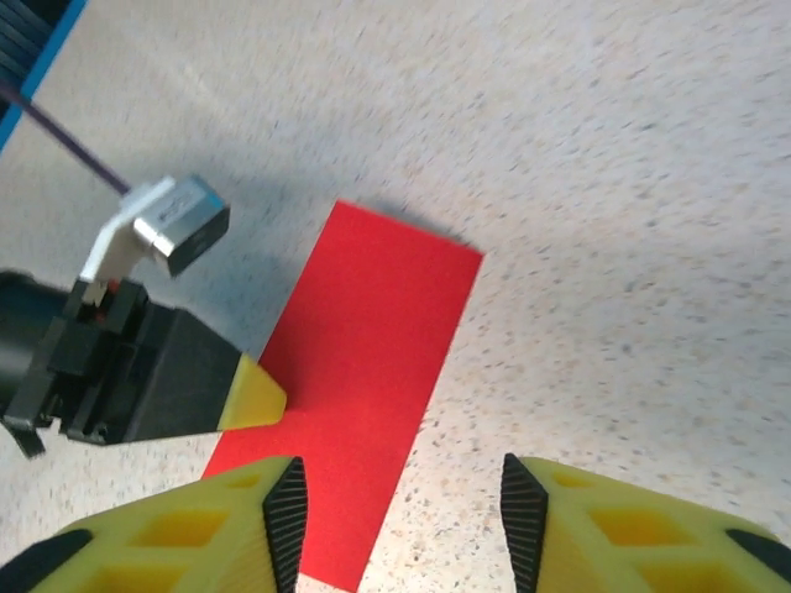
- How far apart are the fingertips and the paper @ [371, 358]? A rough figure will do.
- 18cm
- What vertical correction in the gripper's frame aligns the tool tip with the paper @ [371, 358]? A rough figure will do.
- 8cm down
